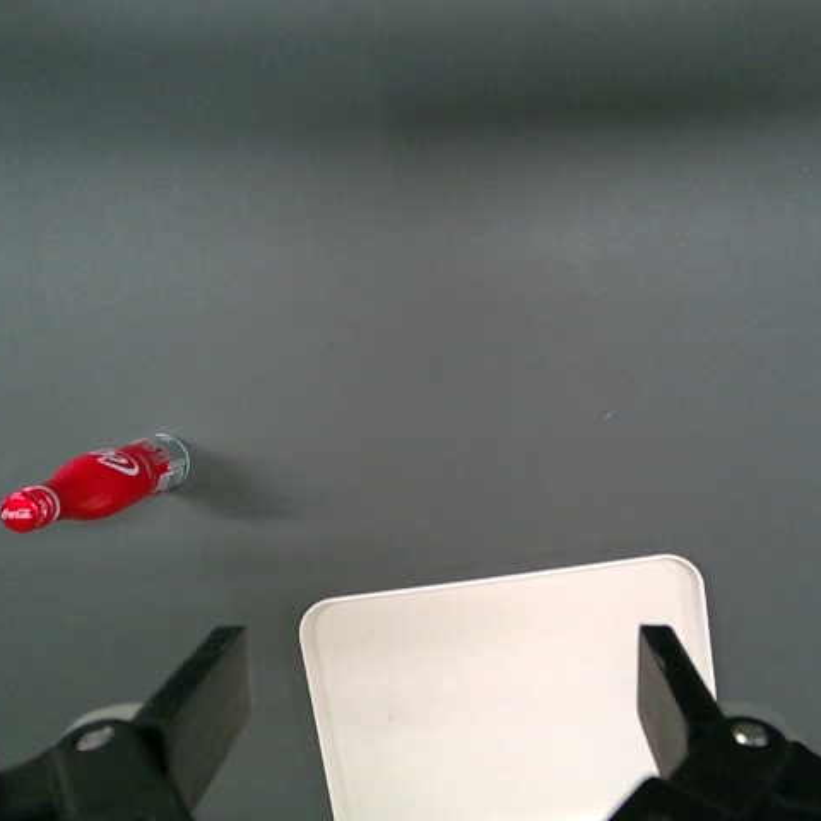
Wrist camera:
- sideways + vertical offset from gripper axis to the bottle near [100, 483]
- left by 28.0 cm; down by 4.5 cm
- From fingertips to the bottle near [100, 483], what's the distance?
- 44.2 cm
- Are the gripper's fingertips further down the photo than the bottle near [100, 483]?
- yes
